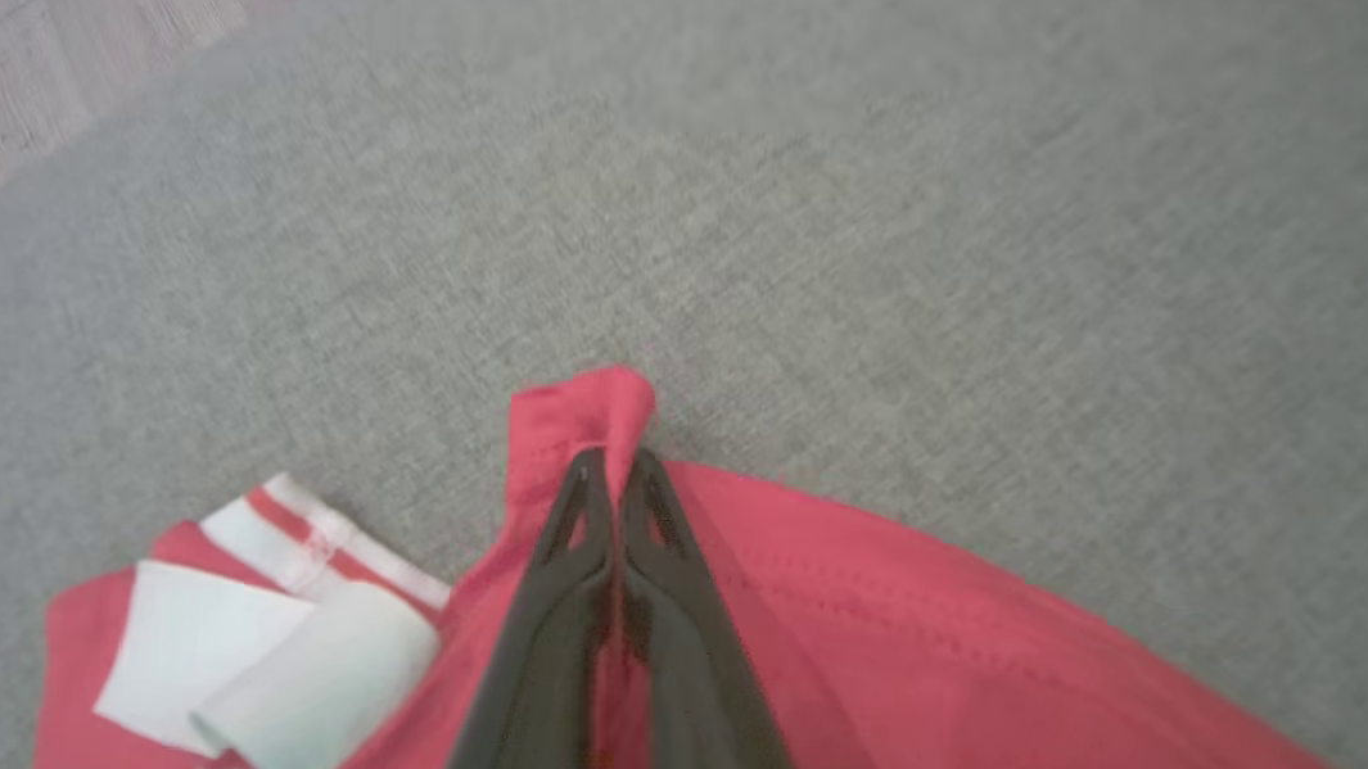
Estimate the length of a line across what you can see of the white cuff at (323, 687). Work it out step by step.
Actual span ≈ 2.1 cm
Opposite edges: (281, 642), (367, 735)
Span in the image = sqrt((367 - 281)^2 + (735 - 642)^2) = 127 px
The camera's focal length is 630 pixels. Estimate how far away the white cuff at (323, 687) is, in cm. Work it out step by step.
Distance from the camera = focal length * actual span / span in the image = 630 * 2.1 / 127 = 10.4 cm
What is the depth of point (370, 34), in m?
0.15
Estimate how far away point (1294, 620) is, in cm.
9.7
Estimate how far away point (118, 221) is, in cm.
14.8
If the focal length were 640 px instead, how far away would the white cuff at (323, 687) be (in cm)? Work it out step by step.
Distance from the camera = focal length * actual span / span in the image = 640 * 2.1 / 127 = 10.6 cm
